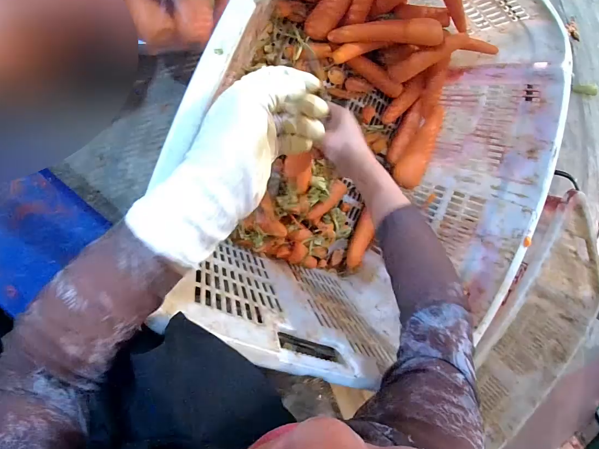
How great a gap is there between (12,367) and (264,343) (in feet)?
0.797

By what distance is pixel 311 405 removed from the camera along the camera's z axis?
2.448ft

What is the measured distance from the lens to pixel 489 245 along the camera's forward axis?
0.467 metres

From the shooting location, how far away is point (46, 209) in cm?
45.3

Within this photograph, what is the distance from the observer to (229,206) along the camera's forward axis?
220mm

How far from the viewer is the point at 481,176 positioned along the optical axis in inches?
20.58

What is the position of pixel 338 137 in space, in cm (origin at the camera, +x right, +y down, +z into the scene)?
(5.5, -11.5, 43.6)

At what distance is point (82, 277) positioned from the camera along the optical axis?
7.58 inches

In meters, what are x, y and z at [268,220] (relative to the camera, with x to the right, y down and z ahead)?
(-0.052, -0.007, 0.565)

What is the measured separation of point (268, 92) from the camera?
221mm

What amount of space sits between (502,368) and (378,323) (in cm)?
54.5

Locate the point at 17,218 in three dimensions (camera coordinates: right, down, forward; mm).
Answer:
(-482, -22, 433)

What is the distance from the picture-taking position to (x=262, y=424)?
0.271 metres

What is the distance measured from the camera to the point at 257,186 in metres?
0.230
